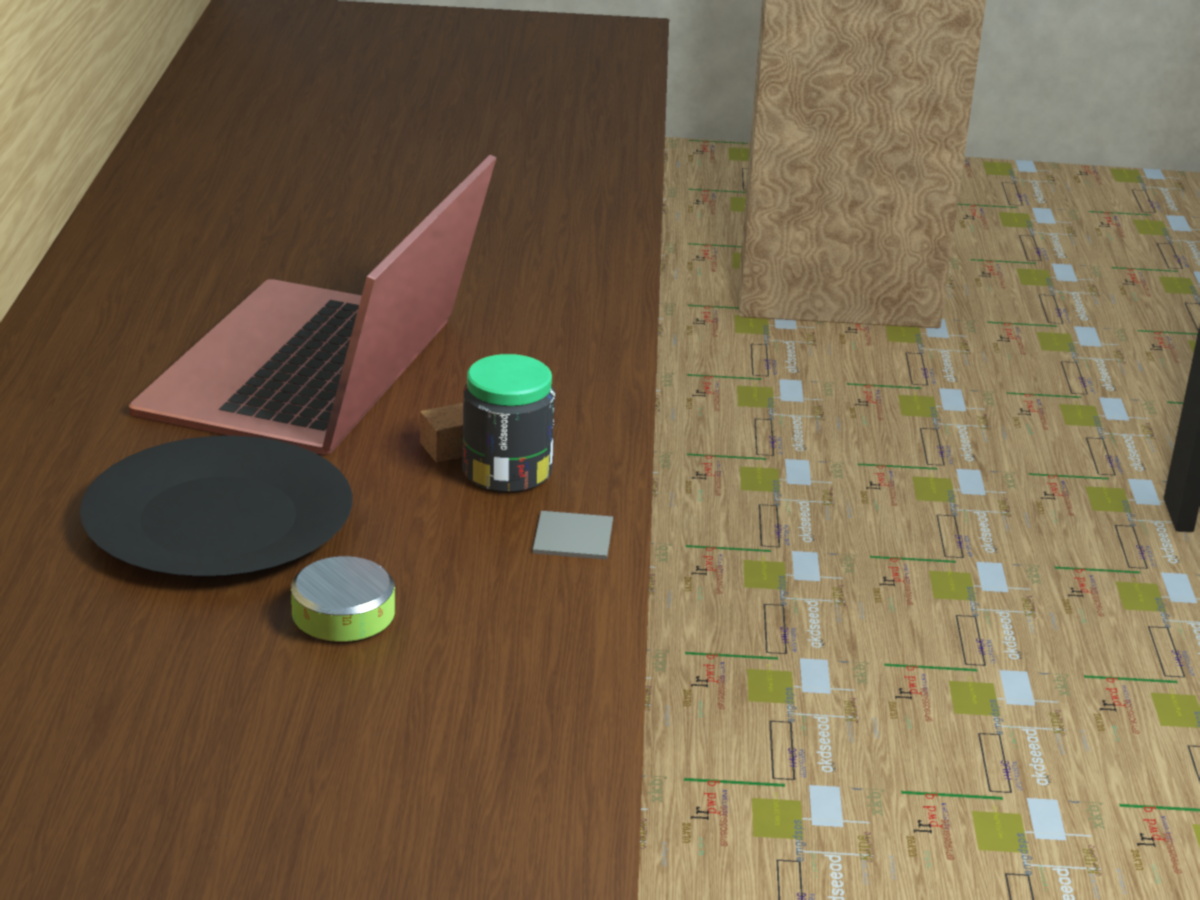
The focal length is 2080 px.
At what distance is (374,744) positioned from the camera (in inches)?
62.91

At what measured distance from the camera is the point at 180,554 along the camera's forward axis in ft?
5.931

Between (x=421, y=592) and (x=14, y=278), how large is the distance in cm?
71.6

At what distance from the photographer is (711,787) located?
289.3cm

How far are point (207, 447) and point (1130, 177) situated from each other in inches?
135.87

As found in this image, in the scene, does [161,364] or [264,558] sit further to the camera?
[161,364]

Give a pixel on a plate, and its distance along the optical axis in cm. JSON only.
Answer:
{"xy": [216, 505], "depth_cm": 188.1}

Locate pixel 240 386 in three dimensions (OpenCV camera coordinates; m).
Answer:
(-0.356, -0.063, 2.060)

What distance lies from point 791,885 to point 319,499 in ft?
3.652

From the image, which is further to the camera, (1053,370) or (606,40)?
(1053,370)

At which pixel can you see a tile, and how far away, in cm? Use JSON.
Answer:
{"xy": [573, 535], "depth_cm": 186.2}

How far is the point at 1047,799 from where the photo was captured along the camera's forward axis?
290.2cm

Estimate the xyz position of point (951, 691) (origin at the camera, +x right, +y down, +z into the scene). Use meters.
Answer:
(0.525, 0.361, 3.113)

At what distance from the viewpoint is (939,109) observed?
394.6 cm

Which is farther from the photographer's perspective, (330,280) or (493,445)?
(330,280)

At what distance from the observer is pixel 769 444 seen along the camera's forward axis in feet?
12.268

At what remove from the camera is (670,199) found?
4.691m

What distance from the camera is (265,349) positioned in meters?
2.131

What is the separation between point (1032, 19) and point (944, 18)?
1.045 m
